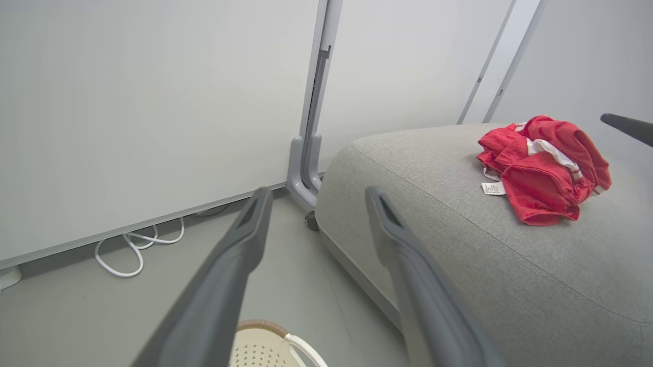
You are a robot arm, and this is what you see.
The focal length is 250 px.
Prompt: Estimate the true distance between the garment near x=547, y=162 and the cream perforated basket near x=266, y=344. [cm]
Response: 49.3 centimetres

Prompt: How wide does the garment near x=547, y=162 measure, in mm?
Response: 145 millimetres

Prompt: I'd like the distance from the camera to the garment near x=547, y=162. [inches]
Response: 14.0 inches

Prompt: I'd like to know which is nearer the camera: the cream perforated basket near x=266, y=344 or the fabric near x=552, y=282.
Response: the fabric

